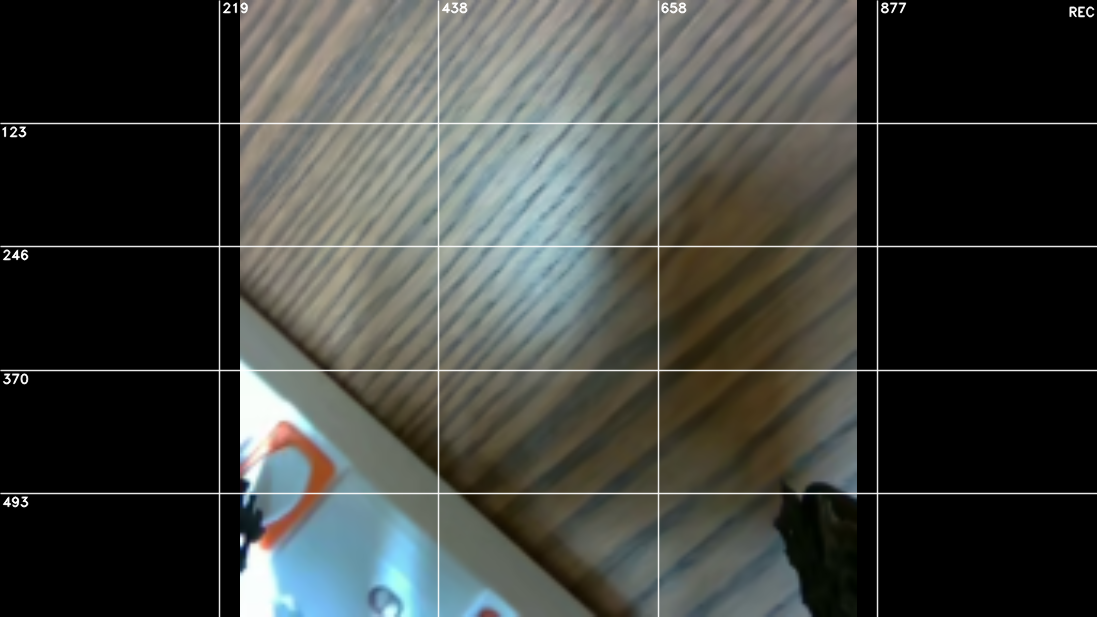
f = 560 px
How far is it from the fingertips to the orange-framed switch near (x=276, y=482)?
Approx. 5 cm

